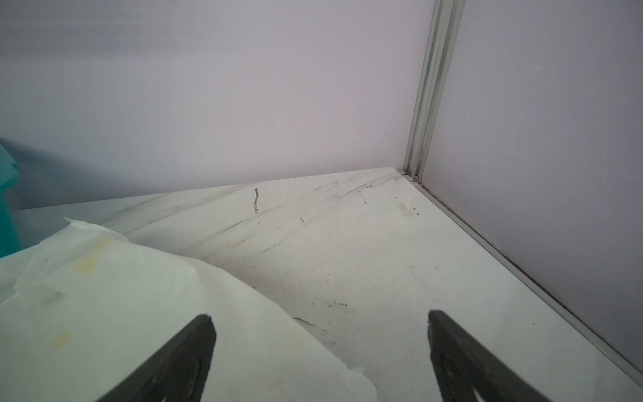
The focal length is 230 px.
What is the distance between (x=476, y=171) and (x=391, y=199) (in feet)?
0.441

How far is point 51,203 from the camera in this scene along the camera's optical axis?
0.370 metres

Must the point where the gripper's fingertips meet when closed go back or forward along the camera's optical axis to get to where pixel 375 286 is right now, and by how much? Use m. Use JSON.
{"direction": "forward", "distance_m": 0.141}

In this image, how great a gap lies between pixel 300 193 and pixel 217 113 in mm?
181

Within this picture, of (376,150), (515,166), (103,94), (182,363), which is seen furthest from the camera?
(376,150)

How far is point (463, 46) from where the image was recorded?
35.0 centimetres

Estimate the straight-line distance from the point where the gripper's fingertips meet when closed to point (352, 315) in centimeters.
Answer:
13.3

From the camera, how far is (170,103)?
1.132 feet

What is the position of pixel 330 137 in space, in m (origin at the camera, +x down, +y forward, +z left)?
(-0.101, 0.431, -0.024)

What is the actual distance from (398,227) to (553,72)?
0.763 feet

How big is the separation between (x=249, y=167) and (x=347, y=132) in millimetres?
196

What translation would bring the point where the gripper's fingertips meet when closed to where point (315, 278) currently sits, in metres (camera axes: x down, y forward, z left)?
(0.035, 0.150, 0.001)

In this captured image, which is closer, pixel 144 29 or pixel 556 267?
pixel 556 267

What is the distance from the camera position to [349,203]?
0.362 m

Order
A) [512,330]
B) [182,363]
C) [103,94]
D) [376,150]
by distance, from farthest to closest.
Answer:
[376,150] > [103,94] > [512,330] > [182,363]

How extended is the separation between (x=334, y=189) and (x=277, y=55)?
0.218m

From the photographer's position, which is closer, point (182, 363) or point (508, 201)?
point (182, 363)

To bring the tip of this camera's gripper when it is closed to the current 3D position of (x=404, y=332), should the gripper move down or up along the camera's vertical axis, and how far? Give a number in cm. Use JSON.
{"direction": "down", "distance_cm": 6.3}

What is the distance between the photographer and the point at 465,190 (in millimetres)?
377

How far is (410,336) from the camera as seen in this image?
19.6 centimetres

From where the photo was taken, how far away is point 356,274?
24.8 cm

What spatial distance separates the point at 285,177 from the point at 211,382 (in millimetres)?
323

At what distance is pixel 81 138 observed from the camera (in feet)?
1.112

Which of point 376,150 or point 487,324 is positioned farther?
point 376,150

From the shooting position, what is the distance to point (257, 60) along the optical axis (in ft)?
1.132

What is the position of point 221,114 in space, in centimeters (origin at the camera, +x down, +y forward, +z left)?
(-12.2, 36.8, 15.7)

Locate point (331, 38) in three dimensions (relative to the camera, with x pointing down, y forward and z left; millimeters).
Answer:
(-229, 354, -22)
